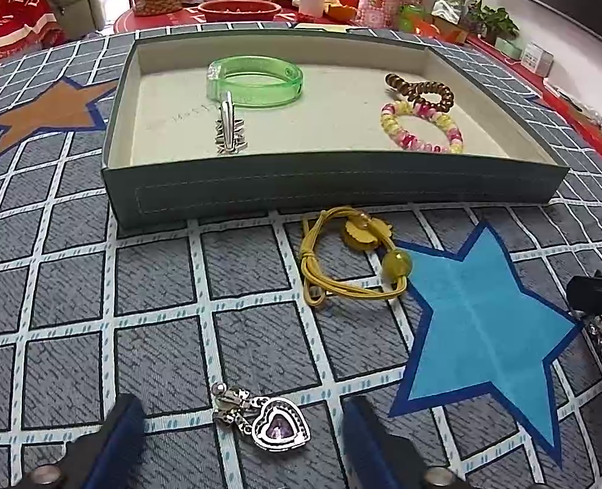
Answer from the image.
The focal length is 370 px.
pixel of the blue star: (x=482, y=327)
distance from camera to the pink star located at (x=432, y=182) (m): not in view
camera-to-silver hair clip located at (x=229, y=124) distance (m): 0.212
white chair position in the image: not in this picture
